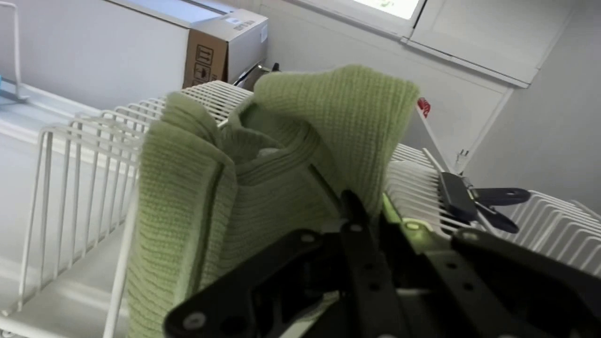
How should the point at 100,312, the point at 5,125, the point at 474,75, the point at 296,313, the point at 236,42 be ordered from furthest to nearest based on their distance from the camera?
1. the point at 474,75
2. the point at 236,42
3. the point at 5,125
4. the point at 100,312
5. the point at 296,313

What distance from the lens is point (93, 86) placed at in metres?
1.080

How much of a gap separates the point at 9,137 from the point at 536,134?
1.495 meters

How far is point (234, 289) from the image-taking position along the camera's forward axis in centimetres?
9.4

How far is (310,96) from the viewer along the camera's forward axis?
0.151 metres

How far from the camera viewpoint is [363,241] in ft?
0.376

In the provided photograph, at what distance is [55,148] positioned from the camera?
183 mm

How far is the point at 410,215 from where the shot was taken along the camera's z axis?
0.239 m

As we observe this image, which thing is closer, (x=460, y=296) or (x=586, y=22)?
(x=460, y=296)

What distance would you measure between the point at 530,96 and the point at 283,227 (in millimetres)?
1562

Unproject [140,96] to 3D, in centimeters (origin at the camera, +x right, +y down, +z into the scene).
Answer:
(-50.4, -23.3, 106.5)

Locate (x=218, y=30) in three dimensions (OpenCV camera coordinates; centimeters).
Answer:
(-24.5, -40.5, 98.9)

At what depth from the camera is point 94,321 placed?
8.34 inches

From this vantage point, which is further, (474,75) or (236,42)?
(474,75)

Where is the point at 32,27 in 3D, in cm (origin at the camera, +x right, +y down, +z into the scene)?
(-80.8, -42.8, 102.9)

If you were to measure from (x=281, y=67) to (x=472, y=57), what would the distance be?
0.806 meters

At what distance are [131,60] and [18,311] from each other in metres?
0.977

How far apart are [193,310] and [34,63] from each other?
134.0cm

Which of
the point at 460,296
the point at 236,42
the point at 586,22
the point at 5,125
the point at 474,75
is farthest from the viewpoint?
the point at 474,75

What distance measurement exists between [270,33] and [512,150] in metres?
1.119

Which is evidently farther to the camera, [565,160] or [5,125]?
[565,160]

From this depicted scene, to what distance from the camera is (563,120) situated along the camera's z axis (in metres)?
1.178

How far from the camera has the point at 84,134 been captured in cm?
17.9
